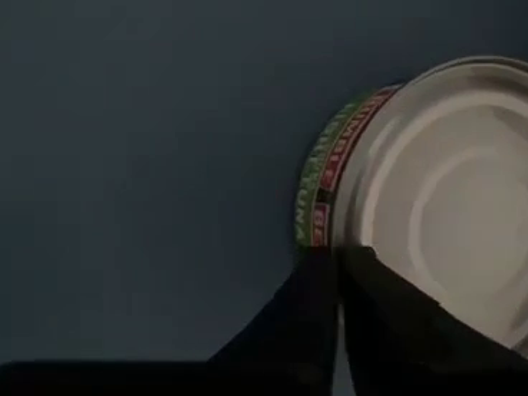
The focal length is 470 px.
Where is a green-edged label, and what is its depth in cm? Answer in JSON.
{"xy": [336, 141], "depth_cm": 11.4}
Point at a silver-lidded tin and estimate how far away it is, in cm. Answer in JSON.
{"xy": [456, 175], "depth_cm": 11.6}
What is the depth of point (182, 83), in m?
0.12
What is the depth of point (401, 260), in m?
0.11
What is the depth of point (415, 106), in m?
0.11
